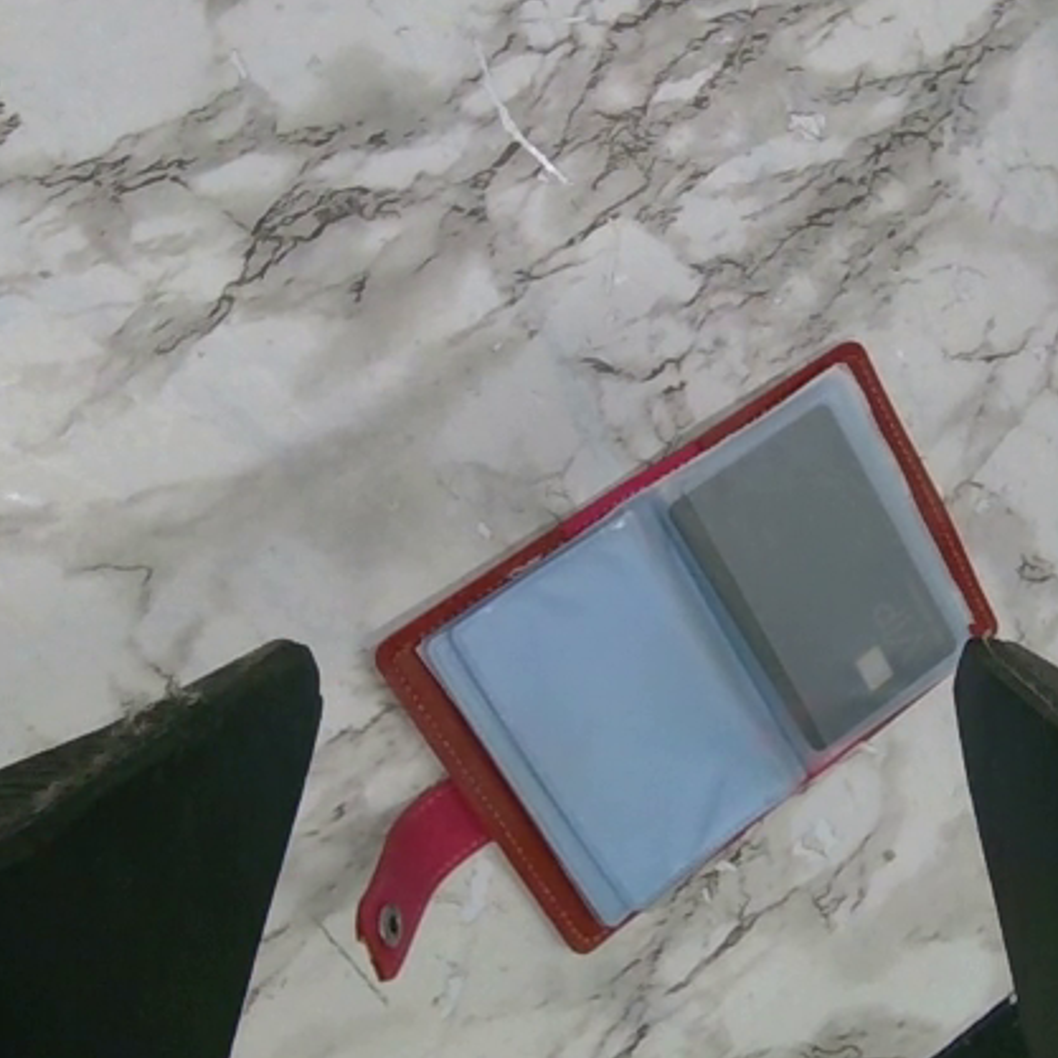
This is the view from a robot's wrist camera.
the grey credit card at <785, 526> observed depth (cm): 30
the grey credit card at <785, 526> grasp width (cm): 5
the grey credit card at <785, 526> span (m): 0.08
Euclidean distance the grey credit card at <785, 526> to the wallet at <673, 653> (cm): 5
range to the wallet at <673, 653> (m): 0.29
